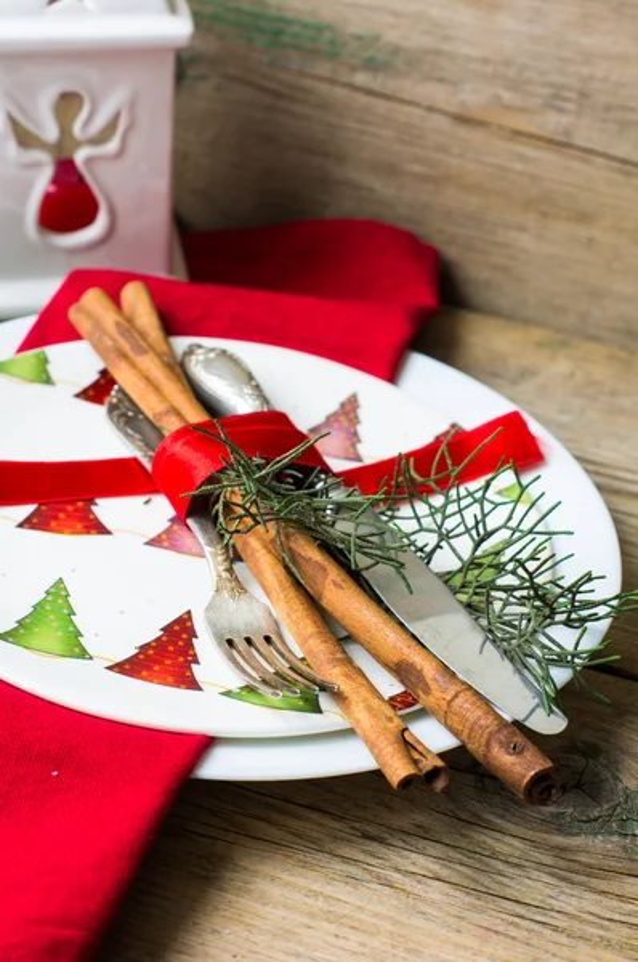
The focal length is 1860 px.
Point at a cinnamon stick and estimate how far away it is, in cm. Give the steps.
Pixel: (417, 667)
Opposite edges: (257, 526), (552, 796)
Apparent size = sqrt((552 - 257)**2 + (796 - 526)**2) = 400 px
Real size ~ 12.3 cm
Depth = focal length * real size / apparent size = 1860 * 12.3 / 400 = 57.2 cm
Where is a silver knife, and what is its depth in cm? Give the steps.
Pixel: (383, 579)
Opposite edges: (188, 348), (547, 733)
Apparent size = sqrt((547 - 188)**2 + (733 - 348)**2) = 526 px
Real size ~ 16.9 cm
Depth = focal length * real size / apparent size = 1860 * 16.9 / 526 = 59.8 cm
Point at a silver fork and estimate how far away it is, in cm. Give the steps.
Pixel: (228, 595)
Opposite edges: (113, 390), (289, 691)
Apparent size = sqrt((289 - 113)**2 + (691 - 390)**2) = 349 px
Real size ~ 11.3 cm
Depth = focal length * real size / apparent size = 1860 * 11.3 / 349 = 60.2 cm
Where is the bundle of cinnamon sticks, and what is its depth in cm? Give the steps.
Pixel: (324, 584)
Opposite edges: (84, 295), (526, 800)
Apparent size = sqrt((526 - 84)**2 + (800 - 295)**2) = 671 px
Real size ~ 21.3 cm
Depth = focal length * real size / apparent size = 1860 * 21.3 / 671 = 59.0 cm
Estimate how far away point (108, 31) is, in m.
0.72
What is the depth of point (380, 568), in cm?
61.0
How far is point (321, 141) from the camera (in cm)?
88.9
